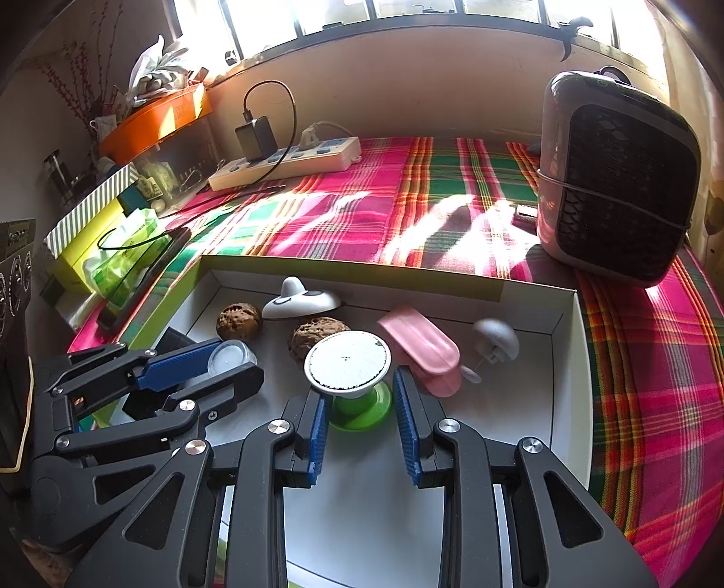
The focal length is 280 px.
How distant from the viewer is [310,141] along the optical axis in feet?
1.127

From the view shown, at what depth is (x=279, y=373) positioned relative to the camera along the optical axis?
0.478 ft

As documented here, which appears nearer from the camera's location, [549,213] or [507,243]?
[549,213]

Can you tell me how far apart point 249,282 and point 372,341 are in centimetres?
11.5

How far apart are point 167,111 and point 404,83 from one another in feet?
1.368

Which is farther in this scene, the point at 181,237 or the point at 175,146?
the point at 175,146

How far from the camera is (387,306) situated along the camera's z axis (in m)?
0.152

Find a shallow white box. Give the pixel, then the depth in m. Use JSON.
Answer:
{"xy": [565, 362], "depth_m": 0.099}

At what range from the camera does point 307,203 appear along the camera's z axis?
271 millimetres

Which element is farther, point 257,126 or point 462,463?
point 257,126

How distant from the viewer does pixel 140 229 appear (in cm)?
28.1

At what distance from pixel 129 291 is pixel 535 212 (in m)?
0.471

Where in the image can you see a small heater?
(619, 181)

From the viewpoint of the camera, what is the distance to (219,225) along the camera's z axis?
294mm

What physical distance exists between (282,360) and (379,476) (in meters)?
0.082

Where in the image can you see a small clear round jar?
[231, 354]

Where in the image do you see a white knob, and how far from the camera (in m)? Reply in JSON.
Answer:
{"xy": [496, 339], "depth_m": 0.108}

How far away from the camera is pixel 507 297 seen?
0.119 metres

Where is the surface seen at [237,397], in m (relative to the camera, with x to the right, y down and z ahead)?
(-0.059, 0.045, 0.120)

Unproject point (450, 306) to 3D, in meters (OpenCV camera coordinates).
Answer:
(0.046, 0.001, 0.136)

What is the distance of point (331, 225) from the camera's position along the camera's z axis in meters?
0.235
